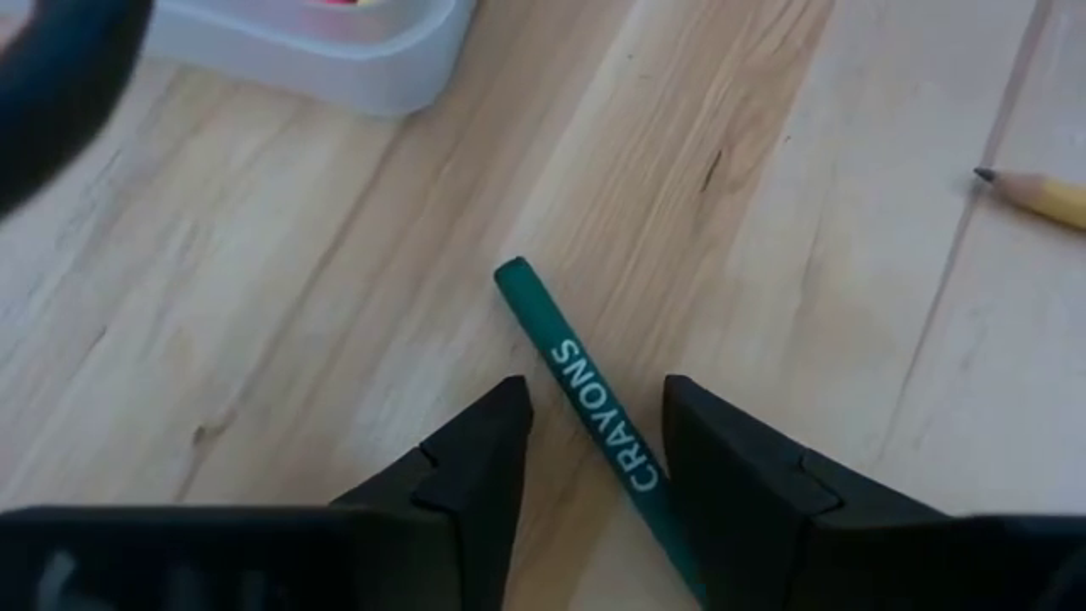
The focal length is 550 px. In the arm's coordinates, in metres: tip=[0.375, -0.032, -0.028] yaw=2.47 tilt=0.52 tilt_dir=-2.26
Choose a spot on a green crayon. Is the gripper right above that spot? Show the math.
Green crayon: at (560, 347)
Spot straight below the gripper: (597, 407)
Error right in the image ≈ -0.008 m
Error up in the image ≈ 0.010 m
Image right, in the arm's axes = (cos(yaw), sin(yaw)) = (cos(2.47), sin(2.47)) = (-0.783, 0.622)
Image up, in the arm's axes = (-sin(yaw), cos(yaw)) = (-0.622, -0.783)
Move = error right * image right + error up * image up = -0.008 * (-0.783, 0.622) + 0.010 * (-0.622, -0.783) = (0.000, -0.013) m
Target = tip + move = (0.375, -0.032) + (0.000, -0.013) = (0.375, -0.045) m
Distance to move = sqrt(0.000^2 + (-0.013)^2) = 0.013 m
Lined up (within 0.02 m)? 0.013 < 0.02, so yes
